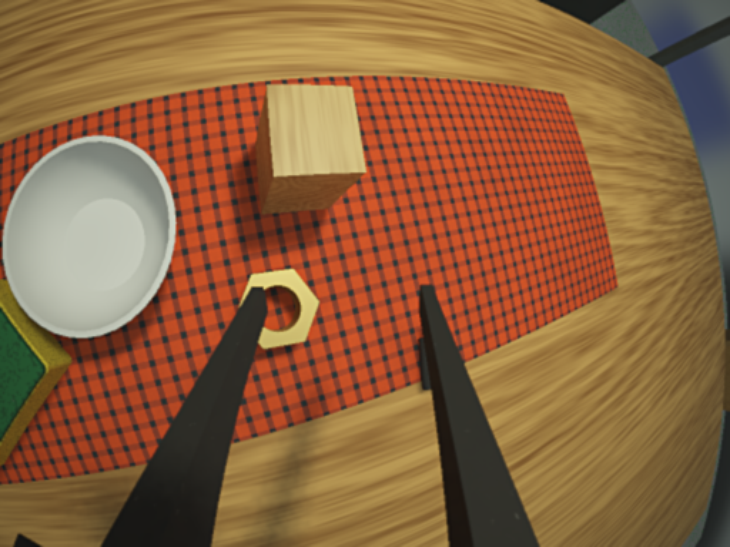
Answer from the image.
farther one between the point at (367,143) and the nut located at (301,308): The point at (367,143)
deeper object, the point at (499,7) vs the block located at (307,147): The point at (499,7)
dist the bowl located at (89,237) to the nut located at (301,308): 0.13m
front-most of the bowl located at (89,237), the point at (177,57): The bowl located at (89,237)
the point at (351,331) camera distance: 0.22m
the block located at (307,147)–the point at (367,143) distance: 0.09m
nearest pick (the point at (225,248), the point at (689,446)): The point at (225,248)
